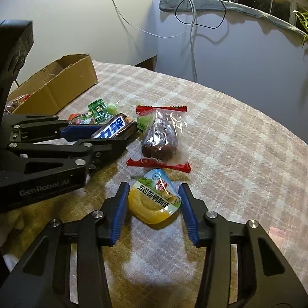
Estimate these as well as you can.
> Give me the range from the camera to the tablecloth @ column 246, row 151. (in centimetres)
Roughly 14.3 centimetres
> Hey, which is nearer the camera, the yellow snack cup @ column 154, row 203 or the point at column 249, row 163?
The yellow snack cup @ column 154, row 203
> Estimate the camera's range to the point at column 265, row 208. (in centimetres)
Roughly 10.6 centimetres
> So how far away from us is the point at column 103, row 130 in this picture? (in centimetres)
Roughly 14.8 centimetres
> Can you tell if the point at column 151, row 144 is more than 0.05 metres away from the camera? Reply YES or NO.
YES
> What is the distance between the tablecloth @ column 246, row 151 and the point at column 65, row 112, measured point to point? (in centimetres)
Roughly 27.7 centimetres
